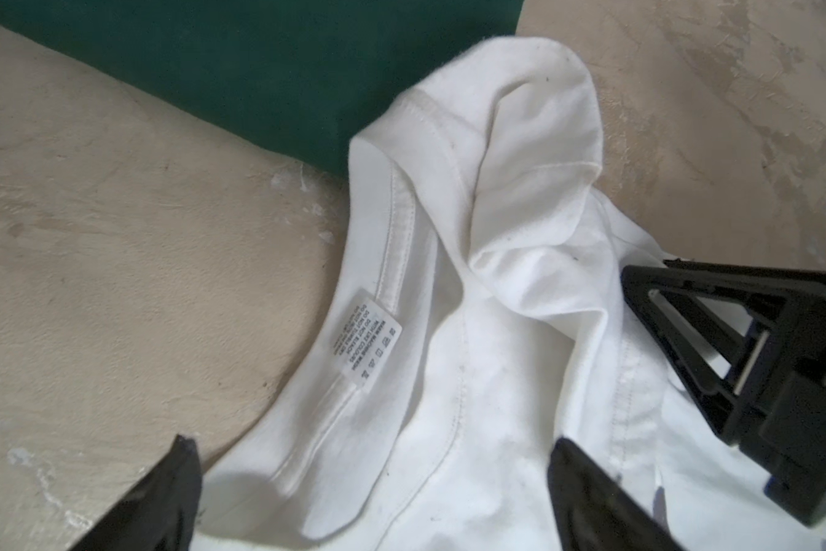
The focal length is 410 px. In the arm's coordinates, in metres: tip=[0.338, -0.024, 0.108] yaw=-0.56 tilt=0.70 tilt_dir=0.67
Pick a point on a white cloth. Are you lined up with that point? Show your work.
White cloth: at (378, 492)
Spot straight below the gripper: (316, 389)
Gap right in the image ≈ 0.029 m
Gap up in the image ≈ -0.042 m
Image right, in the arm's axes = (cos(yaw), sin(yaw)) = (cos(-0.56), sin(-0.56)) = (0.847, -0.531)
Image up, in the arm's axes = (-sin(yaw), cos(yaw)) = (0.531, 0.847)
Move = gap right × image right + gap up × image up = 0.029 × (0.847, -0.531) + (-0.042) × (0.531, 0.847) = (0.002, -0.051) m
Target = tip + move = (0.338, -0.024) + (0.002, -0.051) = (0.340, -0.075) m
Length of the move = √(0.002² + (-0.051)²) = 0.051 m
Lined up (within 0.02 m)? 0.051 ≥ 0.02, so no
